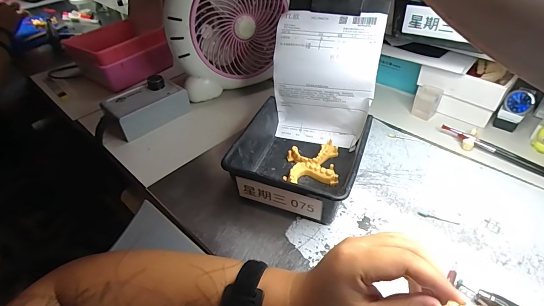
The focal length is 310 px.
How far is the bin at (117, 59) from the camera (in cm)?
70.7
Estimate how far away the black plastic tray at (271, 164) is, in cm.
44.4
